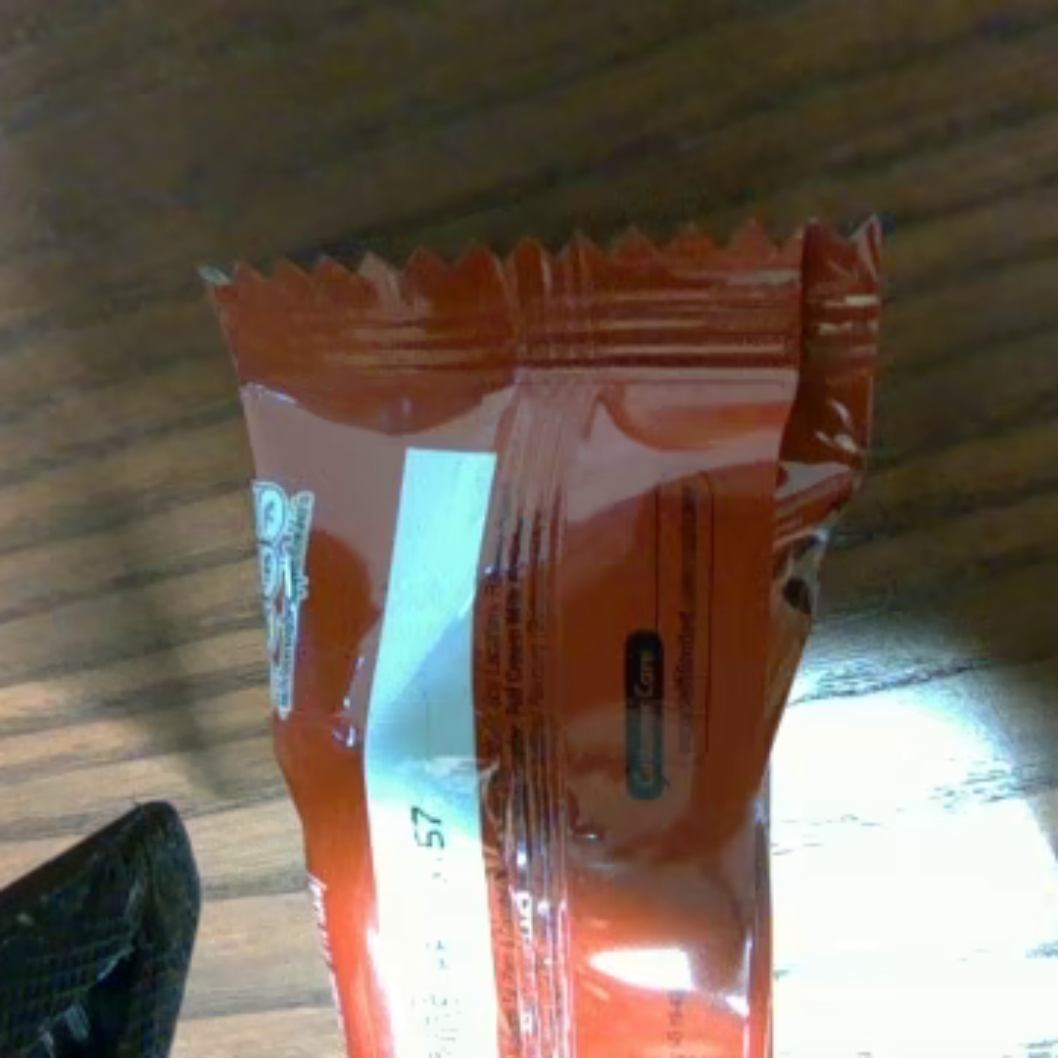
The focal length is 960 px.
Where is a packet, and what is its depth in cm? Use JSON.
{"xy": [559, 424], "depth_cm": 6.6}
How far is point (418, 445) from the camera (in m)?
0.071
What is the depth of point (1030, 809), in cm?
9.7
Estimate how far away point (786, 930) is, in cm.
10.5
